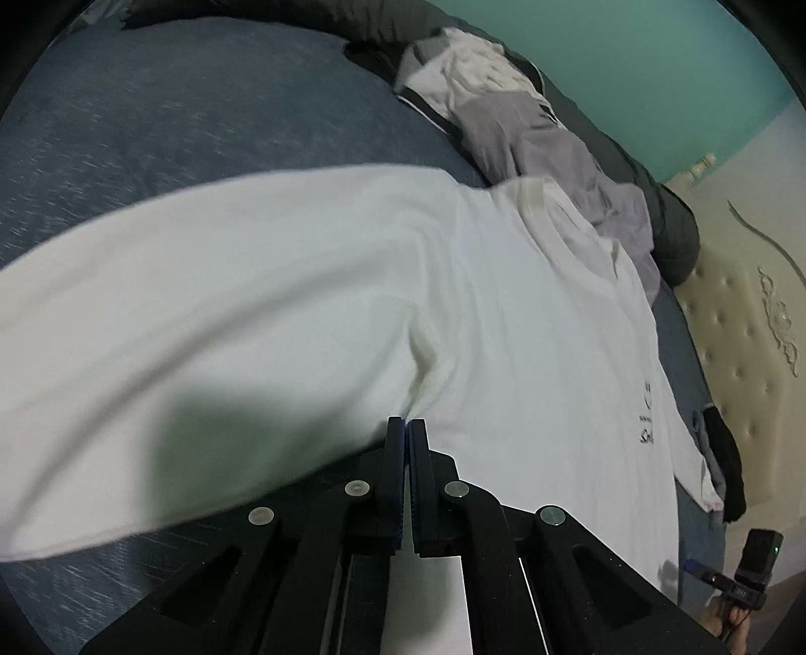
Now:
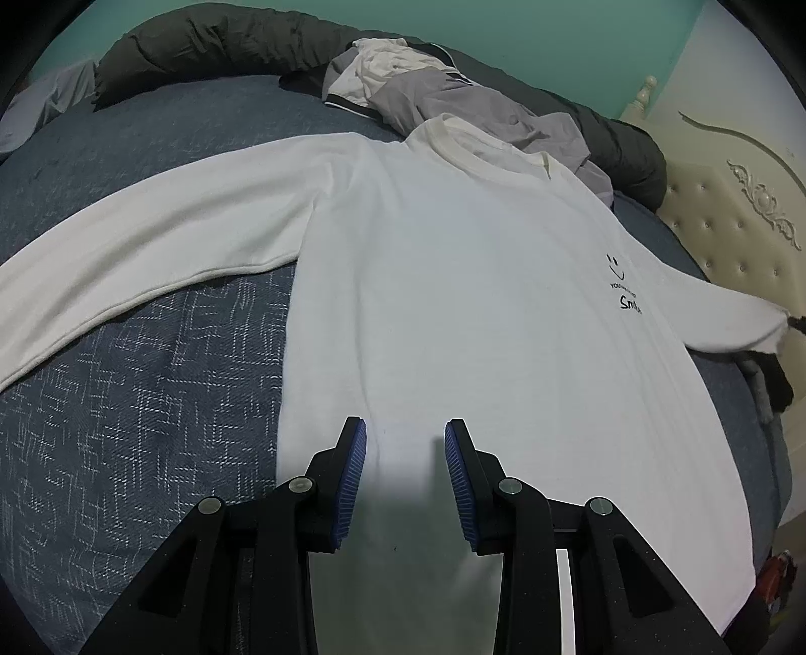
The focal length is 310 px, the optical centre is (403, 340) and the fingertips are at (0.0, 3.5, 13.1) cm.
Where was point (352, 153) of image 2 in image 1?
[449, 216]
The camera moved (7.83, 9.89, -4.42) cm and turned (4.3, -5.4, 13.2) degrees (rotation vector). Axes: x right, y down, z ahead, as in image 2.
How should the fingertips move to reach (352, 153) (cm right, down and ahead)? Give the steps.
Match in image 1: (449, 216)
Lens distortion: too large to triangulate
Depth ≈ 24.8 cm
Right of the camera ≈ -4.7 cm
Down from the camera ≈ -17.4 cm
From the fingertips = (right, down, depth) - fingertips = (-4.7, -17.4, 24.8) - (0.0, 3.5, 13.1) = (-4.7, -20.9, 11.7) cm
Between the fingers? no
